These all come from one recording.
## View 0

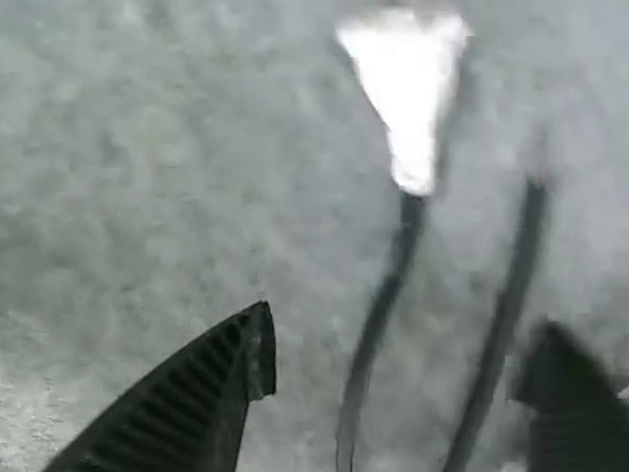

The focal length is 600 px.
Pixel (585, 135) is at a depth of 0.136 metres.
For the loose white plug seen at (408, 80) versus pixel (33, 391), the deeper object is pixel (33, 391).
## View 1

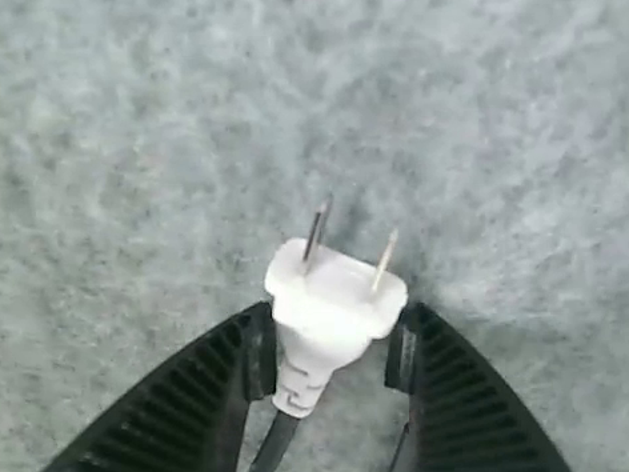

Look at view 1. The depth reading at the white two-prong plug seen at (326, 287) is 0.110 metres.
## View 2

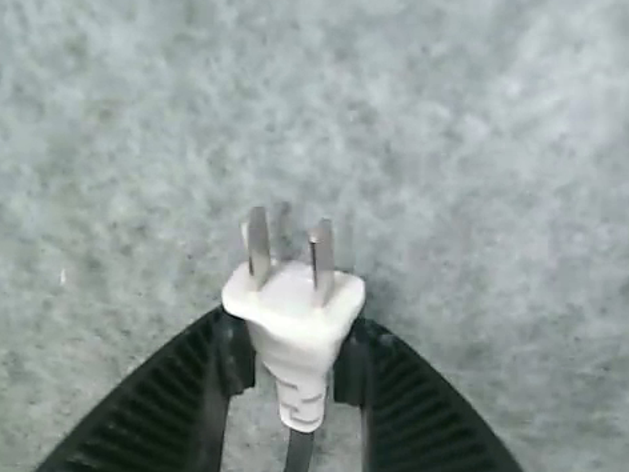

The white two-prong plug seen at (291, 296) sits 0.107 metres from the camera.
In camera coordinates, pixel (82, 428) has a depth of 0.087 metres.
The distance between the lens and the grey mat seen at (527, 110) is 0.092 metres.
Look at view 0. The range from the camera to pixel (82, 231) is 0.167 metres.
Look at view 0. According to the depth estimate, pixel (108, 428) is 0.091 metres from the camera.
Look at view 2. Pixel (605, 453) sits 0.122 metres from the camera.
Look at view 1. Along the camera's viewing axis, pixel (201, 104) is 0.103 metres out.
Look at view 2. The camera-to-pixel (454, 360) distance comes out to 0.117 metres.
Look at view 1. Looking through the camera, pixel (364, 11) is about 0.093 metres away.
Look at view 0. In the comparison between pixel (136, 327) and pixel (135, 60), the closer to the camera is pixel (135, 60).
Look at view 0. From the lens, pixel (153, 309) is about 0.176 metres away.
